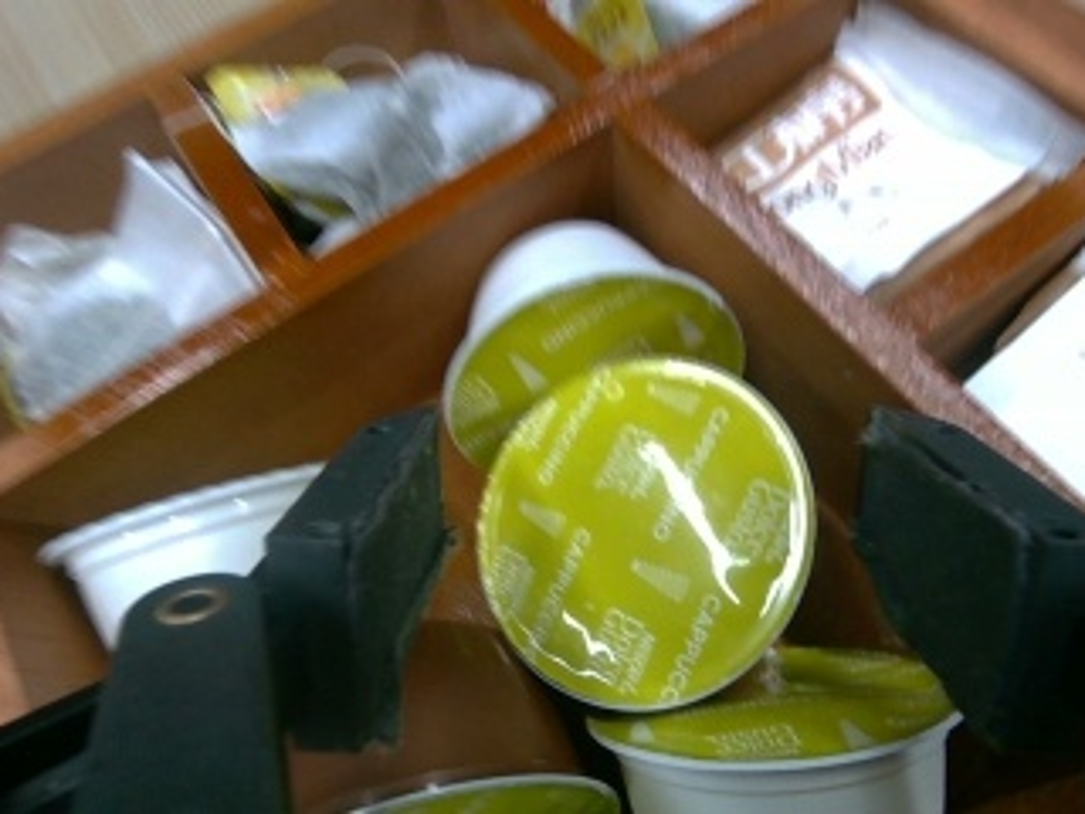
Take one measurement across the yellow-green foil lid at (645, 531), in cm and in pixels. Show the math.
Real size ≈ 4.9 cm
Opposite edges: (645, 357), (645, 710)
Size in the image = 710 − 357 = 353 px
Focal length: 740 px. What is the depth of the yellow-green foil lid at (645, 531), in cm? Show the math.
Depth = focal length × real size / size in the image = 740 × 4.9 / 353 = 10.3 cm
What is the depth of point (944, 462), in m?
0.074
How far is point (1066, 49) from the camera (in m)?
0.128
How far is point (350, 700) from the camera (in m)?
0.068
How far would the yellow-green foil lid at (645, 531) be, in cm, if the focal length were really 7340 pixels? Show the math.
Depth = focal length × real size / size in the image = 7340 × 4.9 / 353 = 101.9 cm
